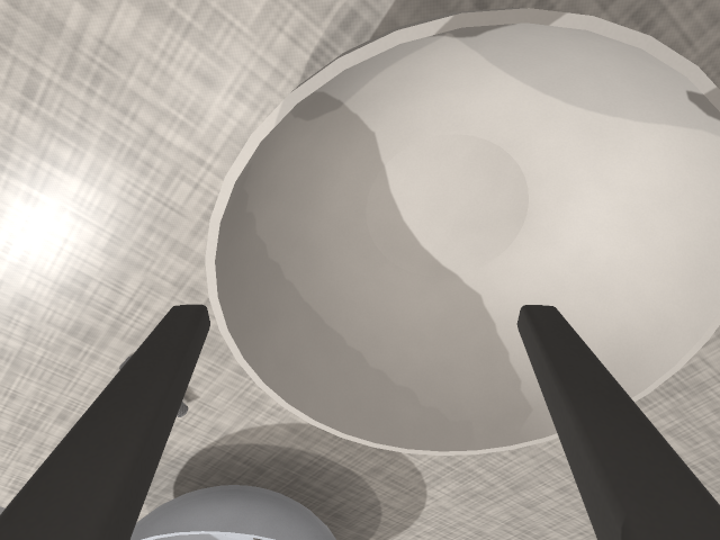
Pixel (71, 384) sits 11.1 in from the camera.
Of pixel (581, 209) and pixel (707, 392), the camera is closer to pixel (581, 209).
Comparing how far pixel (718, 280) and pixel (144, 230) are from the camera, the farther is pixel (144, 230).
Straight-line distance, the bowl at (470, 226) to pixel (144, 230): 5.7 in.
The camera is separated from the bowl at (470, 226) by 8.4 in.
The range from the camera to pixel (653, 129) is 6.2 in.
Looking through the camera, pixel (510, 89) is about 6.7 in away.
